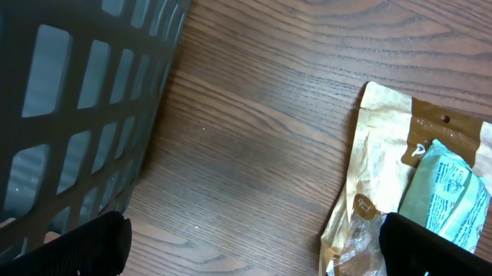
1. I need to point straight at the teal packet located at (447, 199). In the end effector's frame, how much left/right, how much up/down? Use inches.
6.1 in to the right, 2.1 in down.
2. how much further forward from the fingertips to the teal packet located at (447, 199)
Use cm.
8.1 cm.
